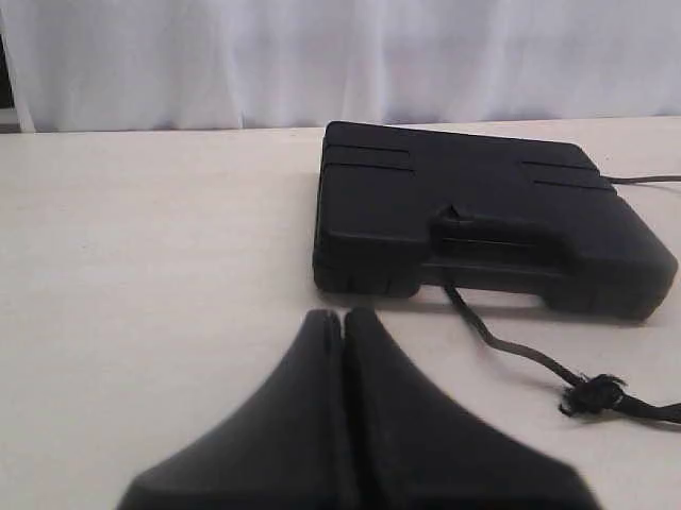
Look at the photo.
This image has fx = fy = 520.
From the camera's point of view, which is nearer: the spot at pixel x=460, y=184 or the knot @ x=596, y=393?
the knot @ x=596, y=393
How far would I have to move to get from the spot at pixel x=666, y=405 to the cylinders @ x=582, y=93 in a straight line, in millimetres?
I don't see any cylinders in this image.
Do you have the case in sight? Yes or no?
yes
